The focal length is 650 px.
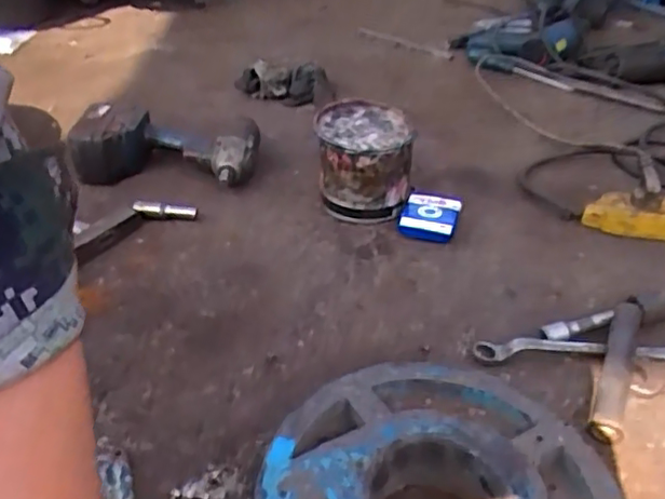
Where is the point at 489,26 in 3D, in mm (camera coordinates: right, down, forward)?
(301, -428, 1244)

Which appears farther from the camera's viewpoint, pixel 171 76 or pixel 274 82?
pixel 171 76

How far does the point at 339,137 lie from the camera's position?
802 mm

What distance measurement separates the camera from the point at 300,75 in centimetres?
118.0

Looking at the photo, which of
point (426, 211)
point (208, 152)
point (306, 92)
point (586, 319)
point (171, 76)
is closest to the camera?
point (586, 319)

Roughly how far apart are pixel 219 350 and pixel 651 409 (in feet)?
1.312

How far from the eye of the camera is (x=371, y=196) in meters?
0.786

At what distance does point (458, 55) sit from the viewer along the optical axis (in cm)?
122.5

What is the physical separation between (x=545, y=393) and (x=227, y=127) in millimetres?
610

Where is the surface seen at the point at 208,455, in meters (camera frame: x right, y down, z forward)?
(-0.102, 0.169, 0.535)

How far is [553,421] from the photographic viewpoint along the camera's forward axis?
0.491 m

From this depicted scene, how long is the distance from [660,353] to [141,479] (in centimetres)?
48.0

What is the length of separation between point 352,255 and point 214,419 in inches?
10.56

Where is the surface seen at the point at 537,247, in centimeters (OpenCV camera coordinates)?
(23.7, -0.2, 75.0)

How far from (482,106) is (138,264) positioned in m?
0.591

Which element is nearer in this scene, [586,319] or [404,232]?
[586,319]

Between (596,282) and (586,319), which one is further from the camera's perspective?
(596,282)

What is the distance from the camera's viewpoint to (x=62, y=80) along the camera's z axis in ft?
4.141

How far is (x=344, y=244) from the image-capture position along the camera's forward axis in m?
0.779

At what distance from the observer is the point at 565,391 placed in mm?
596

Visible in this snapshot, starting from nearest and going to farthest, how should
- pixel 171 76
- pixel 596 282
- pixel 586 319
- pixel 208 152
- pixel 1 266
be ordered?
pixel 1 266, pixel 586 319, pixel 596 282, pixel 208 152, pixel 171 76

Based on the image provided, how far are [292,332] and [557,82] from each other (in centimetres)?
77.2

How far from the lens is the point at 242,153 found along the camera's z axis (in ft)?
2.894
